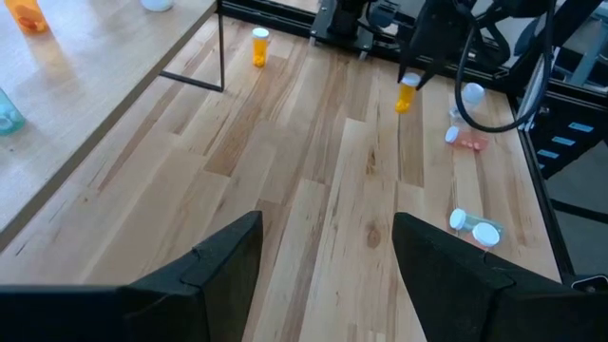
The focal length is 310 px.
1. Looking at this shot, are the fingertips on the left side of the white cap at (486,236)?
yes
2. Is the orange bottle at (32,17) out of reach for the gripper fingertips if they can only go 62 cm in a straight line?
no
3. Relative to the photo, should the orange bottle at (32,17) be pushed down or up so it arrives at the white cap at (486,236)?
down
